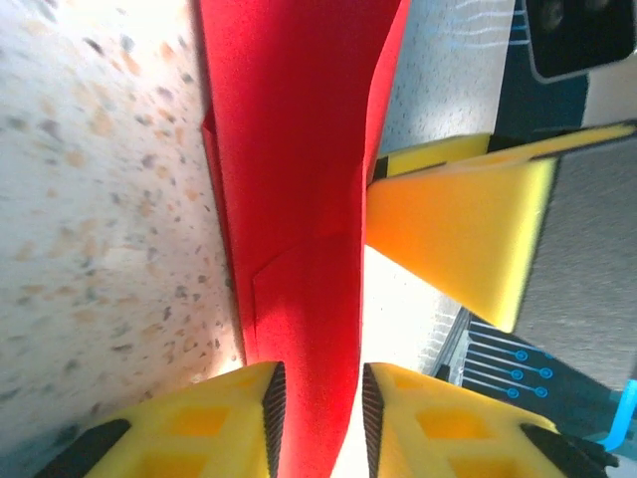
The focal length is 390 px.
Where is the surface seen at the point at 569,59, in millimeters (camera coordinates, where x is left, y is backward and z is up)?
(-86, -131, 61)

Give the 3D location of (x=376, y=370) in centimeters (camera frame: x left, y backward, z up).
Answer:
(-1.2, -8.2, -2.8)

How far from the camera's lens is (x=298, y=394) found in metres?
0.107

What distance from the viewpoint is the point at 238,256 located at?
9.0 centimetres

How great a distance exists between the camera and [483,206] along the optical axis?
0.076m

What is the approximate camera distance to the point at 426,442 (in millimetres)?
57

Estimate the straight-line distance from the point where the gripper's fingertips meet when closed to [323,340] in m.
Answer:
0.011

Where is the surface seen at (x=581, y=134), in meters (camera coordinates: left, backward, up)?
(-0.066, -0.097, 0.026)

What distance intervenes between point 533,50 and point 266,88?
112 mm

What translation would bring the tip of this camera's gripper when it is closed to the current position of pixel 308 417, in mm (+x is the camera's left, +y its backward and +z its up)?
(4, -16, -16)

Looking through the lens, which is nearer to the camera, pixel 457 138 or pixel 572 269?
pixel 572 269

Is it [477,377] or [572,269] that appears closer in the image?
[572,269]

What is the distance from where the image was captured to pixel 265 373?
0.264ft

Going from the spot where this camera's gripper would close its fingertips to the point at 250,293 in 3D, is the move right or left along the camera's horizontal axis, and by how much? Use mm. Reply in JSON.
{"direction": "left", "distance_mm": 18}

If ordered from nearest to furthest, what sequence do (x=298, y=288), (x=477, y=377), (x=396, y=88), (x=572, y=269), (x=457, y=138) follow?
(x=572, y=269), (x=298, y=288), (x=457, y=138), (x=396, y=88), (x=477, y=377)

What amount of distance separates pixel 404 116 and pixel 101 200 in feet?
0.503

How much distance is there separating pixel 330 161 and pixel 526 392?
705 millimetres

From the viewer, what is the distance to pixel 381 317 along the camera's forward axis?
210 millimetres

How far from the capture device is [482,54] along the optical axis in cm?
33.1

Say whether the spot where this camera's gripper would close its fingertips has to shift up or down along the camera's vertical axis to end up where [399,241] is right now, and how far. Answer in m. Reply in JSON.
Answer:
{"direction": "up", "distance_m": 0.034}

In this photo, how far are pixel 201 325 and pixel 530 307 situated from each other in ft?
0.231

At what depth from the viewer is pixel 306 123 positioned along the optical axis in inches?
3.40

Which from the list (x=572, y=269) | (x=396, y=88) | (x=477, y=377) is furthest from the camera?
(x=477, y=377)

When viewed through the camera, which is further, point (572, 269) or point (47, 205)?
point (572, 269)

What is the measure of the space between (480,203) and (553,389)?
27.26 inches

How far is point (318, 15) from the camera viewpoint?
0.080 meters

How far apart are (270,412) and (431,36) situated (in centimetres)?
19.8
